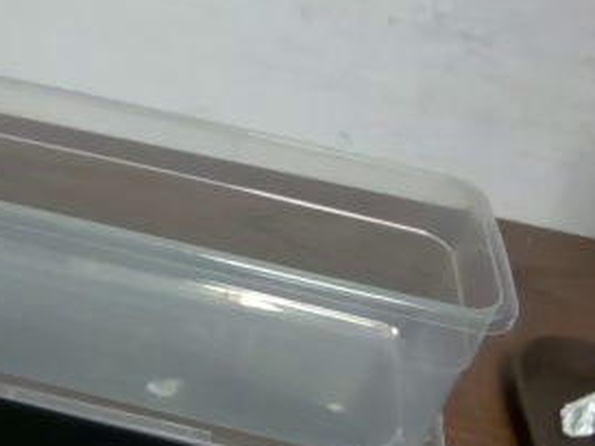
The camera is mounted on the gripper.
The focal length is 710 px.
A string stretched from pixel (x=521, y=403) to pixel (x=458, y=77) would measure 29.1 cm.
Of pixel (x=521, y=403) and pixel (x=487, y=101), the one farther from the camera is pixel (x=487, y=101).
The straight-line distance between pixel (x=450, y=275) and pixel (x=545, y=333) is 15.3 cm.
